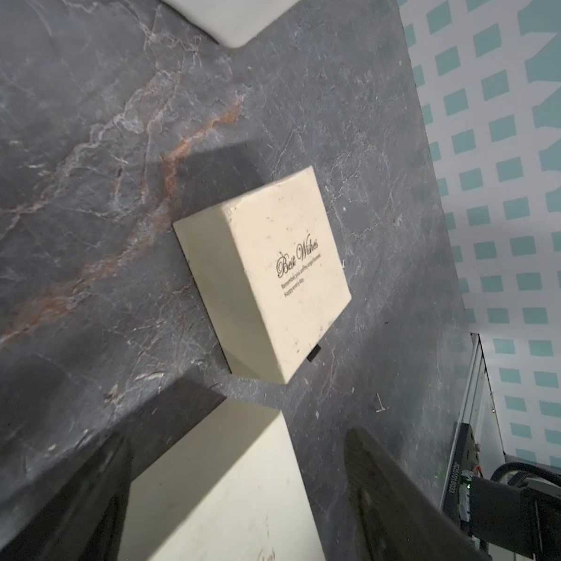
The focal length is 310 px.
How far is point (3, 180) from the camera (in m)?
0.105
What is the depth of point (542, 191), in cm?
47.6
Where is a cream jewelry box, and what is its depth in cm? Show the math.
Location: (259, 246)
Opposite edges: (242, 195), (306, 355)
Apparent span = √((306 - 242)² + (355 - 195)²) = 172 px
Real span ≈ 7.7 cm
Depth = focal length · real span / apparent span = 310 · 7.7 / 172 = 13.9 cm
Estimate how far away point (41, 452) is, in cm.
10.4
